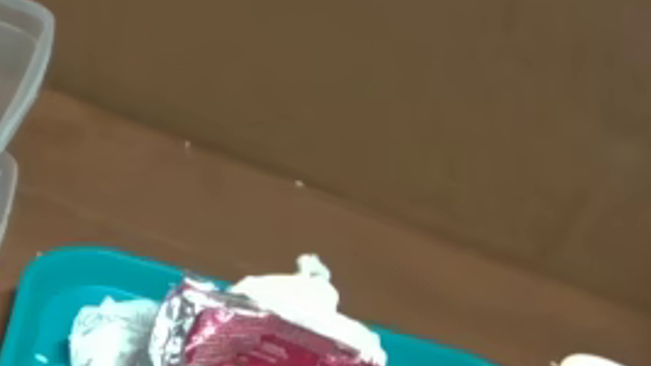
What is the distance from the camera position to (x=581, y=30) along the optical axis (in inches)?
24.04

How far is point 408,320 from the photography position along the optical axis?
522 mm

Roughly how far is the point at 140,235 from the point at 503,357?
0.812 ft

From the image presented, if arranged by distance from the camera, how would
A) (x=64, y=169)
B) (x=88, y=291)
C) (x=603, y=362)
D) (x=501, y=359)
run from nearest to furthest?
(x=603, y=362) < (x=88, y=291) < (x=64, y=169) < (x=501, y=359)

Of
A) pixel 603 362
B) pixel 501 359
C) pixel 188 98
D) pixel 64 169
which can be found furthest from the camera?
pixel 188 98

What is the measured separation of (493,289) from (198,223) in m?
0.240

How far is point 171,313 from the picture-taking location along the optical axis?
321 millimetres

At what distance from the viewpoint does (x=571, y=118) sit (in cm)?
64.0

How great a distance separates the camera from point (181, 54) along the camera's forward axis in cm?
58.9

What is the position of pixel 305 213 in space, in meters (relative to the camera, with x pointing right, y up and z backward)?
(-0.017, -0.023, -0.595)

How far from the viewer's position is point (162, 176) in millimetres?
543

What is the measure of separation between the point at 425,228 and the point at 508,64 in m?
0.142

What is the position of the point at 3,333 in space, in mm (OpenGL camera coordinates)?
(-145, -68, -336)

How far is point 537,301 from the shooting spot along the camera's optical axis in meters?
0.641

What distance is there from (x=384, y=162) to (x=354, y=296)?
154 mm

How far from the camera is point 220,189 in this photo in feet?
1.866

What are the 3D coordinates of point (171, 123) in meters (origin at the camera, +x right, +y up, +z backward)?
(-0.120, 0.047, -0.611)

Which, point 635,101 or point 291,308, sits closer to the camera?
point 291,308

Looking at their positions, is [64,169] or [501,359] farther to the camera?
[501,359]

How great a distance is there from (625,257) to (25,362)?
20.72 inches

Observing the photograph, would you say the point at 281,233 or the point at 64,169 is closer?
the point at 64,169

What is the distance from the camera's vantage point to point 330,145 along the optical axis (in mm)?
632

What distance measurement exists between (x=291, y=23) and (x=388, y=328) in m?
0.230
